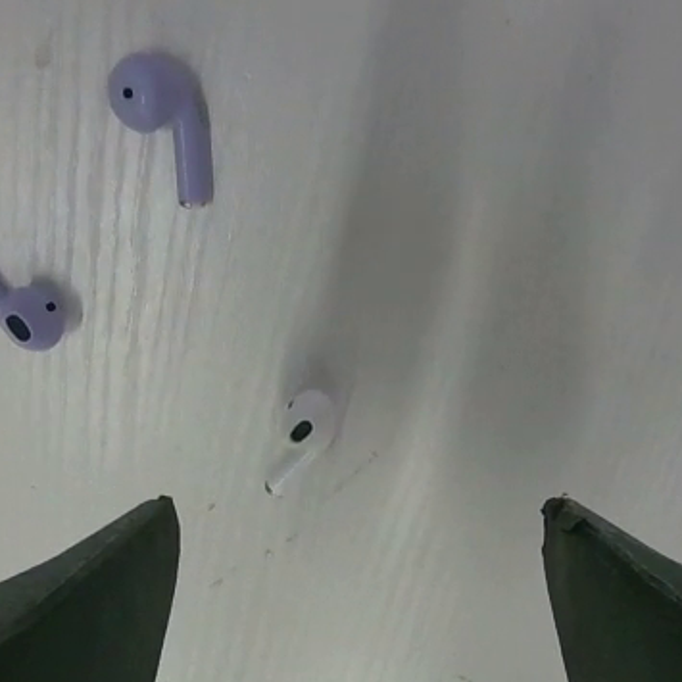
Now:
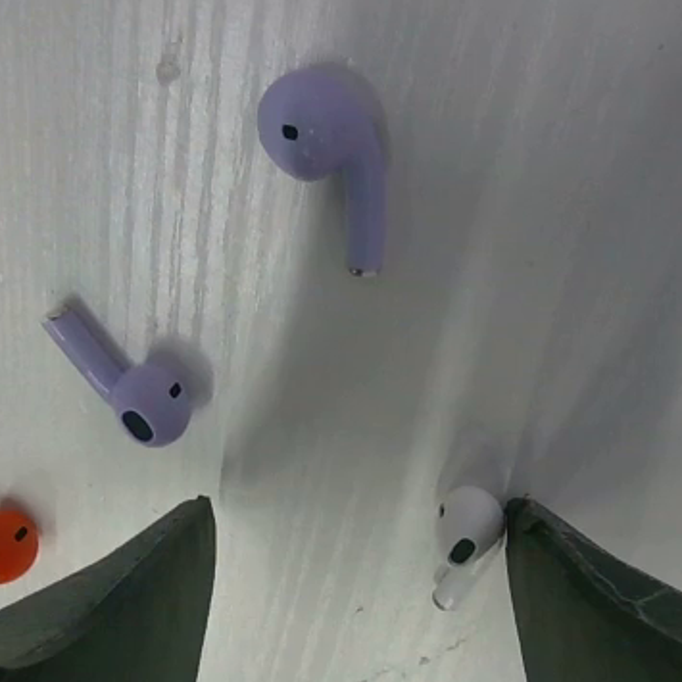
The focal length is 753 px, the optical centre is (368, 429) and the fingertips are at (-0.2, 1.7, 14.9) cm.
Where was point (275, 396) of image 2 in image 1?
[133, 313]
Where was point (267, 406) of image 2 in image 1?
[127, 321]
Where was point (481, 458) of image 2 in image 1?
[316, 367]
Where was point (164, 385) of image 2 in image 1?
[41, 300]
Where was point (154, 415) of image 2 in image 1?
[32, 321]
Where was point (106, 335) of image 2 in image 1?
out of view
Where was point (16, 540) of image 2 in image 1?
out of view
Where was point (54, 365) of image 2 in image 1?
out of view
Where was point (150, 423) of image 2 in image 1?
[29, 326]
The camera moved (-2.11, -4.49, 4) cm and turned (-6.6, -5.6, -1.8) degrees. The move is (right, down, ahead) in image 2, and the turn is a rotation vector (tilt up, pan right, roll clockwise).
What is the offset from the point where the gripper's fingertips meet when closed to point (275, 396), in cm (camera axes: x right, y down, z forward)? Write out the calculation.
Same point in image 1: (133, 313)
Lens distortion: small
Corrected for the turn = (133, 313) rotated by (6.6, 5.6, 1.8) degrees = (212, 220)
Shift in y = 220 - 396 = -176 px
Pixels from centre = 220 - 429 = -209 px
Depth = (focal length * move down - pixels from centre * move ahead) / shift = (753 * (-4.49) - (-209) * 4) / (-176) = (-3380.97 - (-836)) / (-176) = -2544.97 / (-176) = 14.5 cm
Right of the camera = (x - centre x) * depth / focal length = (275 - 368) * 14.5 / 753 = -1.8 cm
Down from the camera = (y - centre y) * depth / focal length = (396 - 429) * 14.5 / 753 = -0.6 cm
Offset = (right, down, depth) - fingertips = (-1.8, -0.6, 14.5) - (-0.2, 1.7, 14.9) = (-1.6, -2.3, -0.4) cm
Between the fingers? no
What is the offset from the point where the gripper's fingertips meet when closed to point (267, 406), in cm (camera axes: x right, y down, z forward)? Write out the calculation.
Same point in image 1: (127, 321)
Lens distortion: small
Corrected for the turn = (127, 321) rotated by (6.6, 5.6, 1.8) degrees = (206, 228)
Shift in y = 228 - 406 = -178 px
Pixels from centre = 228 - 429 = -201 px
Depth = (focal length * move down - pixels from centre * move ahead) / shift = (753 * (-4.49) - (-201) * 4) / (-178) = (-3380.97 - (-804)) / (-178) = -2576.97 / (-178) = 14.5 cm
Right of the camera = (x - centre x) * depth / focal length = (267 - 368) * 14.5 / 753 = -1.9 cm
Down from the camera = (y - centre y) * depth / focal length = (406 - 429) * 14.5 / 753 = -0.4 cm
Offset = (right, down, depth) - fingertips = (-1.9, -0.4, 14.5) - (-0.2, 1.7, 14.9) = (-1.7, -2.1, -0.4) cm
Between the fingers? maybe
